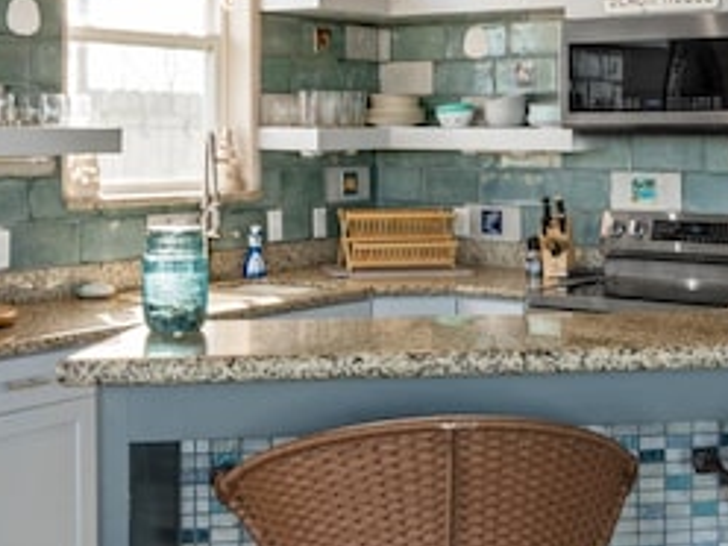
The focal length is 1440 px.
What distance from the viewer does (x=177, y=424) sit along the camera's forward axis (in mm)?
2052

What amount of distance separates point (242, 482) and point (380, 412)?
34 centimetres

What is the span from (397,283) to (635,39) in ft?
3.73

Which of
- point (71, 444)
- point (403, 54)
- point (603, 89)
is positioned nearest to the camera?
point (71, 444)

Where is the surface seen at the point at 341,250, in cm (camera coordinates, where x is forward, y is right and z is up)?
(548, -8, 8)

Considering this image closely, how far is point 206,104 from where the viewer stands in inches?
201

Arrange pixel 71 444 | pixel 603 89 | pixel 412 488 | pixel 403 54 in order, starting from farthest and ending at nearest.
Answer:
pixel 403 54
pixel 603 89
pixel 71 444
pixel 412 488

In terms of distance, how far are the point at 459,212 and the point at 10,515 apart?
7.84ft

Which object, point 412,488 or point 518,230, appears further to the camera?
point 518,230

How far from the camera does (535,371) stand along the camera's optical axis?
2.10m

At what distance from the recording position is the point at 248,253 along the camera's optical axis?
5.07m

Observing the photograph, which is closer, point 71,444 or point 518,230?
point 71,444

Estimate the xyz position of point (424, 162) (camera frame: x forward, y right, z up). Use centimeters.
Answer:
(561, 24, 43)

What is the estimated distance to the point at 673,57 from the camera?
4.59 m

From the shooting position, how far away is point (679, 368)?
2.13 metres

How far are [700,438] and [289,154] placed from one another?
3185 mm

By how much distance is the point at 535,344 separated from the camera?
2.13 m

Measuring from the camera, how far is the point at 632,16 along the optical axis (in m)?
4.66

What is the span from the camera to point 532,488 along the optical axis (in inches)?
73.3

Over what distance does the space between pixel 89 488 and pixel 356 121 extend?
1985 millimetres

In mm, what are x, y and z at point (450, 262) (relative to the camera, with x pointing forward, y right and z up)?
(5383, 326, 38)

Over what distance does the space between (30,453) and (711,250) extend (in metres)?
2.39
